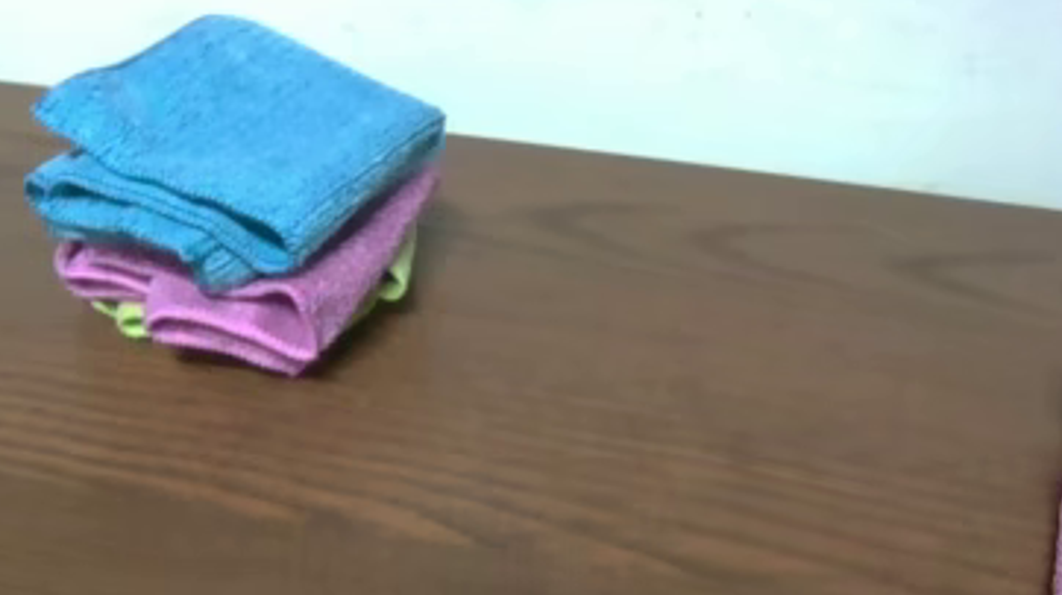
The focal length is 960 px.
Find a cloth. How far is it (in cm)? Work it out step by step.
Location: (242, 139)
Opposite edges: (54, 91), (360, 205)
Apparent size = sqrt((360 - 54)^2 + (205 - 91)^2) = 327 px
Physical size: about 12.7 cm
Distance = focal length * physical size / apparent size = 960 * 12.7 / 327 = 37.3 cm
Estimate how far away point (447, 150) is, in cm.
58.8
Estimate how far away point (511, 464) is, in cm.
36.4
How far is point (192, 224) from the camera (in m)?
0.347
